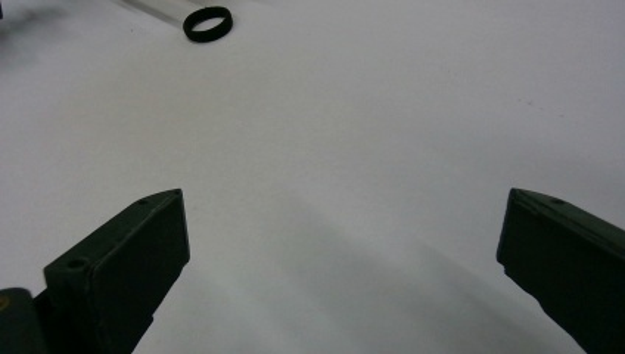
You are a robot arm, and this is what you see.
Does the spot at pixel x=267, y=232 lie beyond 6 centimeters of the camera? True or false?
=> True.
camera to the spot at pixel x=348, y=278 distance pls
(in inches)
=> It's 5.0 inches away.
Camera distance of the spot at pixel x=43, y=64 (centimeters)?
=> I'd say 30.0 centimeters.
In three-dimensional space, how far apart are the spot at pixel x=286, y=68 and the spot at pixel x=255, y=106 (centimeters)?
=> Close to 4.0 centimeters.
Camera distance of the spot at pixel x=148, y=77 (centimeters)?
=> Roughly 24.8 centimeters from the viewpoint.
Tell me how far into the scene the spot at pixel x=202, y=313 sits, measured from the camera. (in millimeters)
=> Roughly 129 millimeters from the viewpoint.
